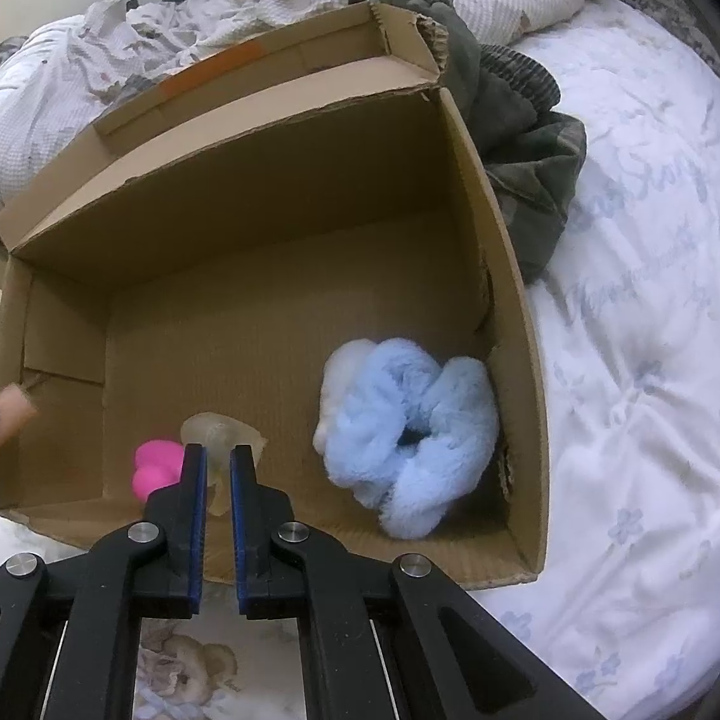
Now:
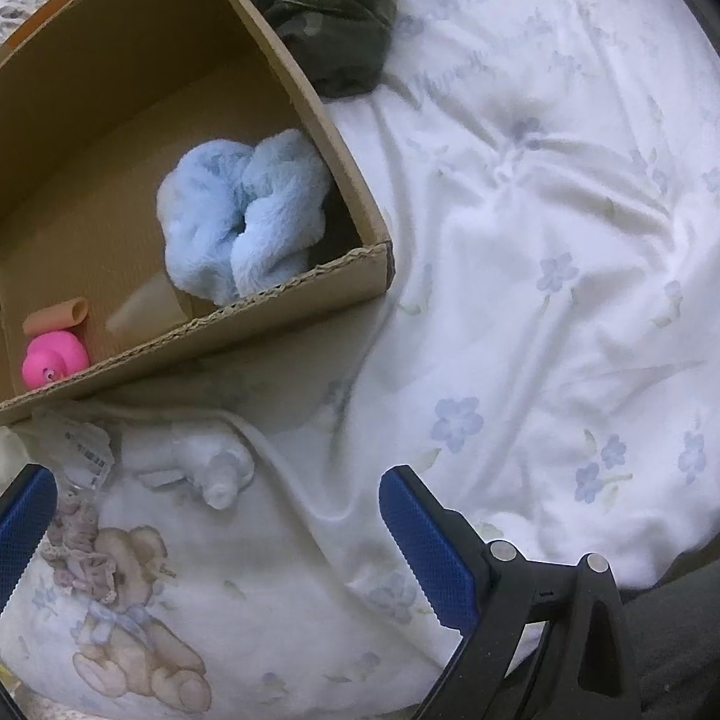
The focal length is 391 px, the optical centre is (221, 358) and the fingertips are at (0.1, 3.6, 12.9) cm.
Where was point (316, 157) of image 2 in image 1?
[494, 407]
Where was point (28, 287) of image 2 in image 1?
[145, 376]
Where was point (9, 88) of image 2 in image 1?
[185, 180]
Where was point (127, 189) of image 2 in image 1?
[280, 320]
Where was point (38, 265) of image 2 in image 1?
[159, 359]
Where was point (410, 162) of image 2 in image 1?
[554, 396]
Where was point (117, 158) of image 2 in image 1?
[272, 280]
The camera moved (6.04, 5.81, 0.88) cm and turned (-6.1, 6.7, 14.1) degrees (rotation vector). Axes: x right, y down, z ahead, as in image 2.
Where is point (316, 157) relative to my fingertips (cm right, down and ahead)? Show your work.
In image 1: (494, 407)
Lens distortion: too large to triangulate
Depth by eye ≈ 13.4 cm
Right of the camera ≈ 3.7 cm
Down from the camera ≈ -7.8 cm
Offset = (right, down, depth) - fingertips = (3.7, -7.8, 13.4) - (0.1, 3.6, 12.9) = (3.6, -11.4, 0.5) cm
If I closed now, would that point be between the fingertips? no
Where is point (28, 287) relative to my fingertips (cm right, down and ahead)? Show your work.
In image 1: (145, 376)
Lens distortion: too large to triangulate
Depth by eye ≈ 27.7 cm
Right of the camera ≈ -15.1 cm
Down from the camera ≈ -5.6 cm
Offset = (right, down, depth) - fingertips = (-15.1, -5.6, 27.7) - (0.1, 3.6, 12.9) = (-15.2, -9.2, 14.8) cm
If I closed now, would that point be between the fingertips? no
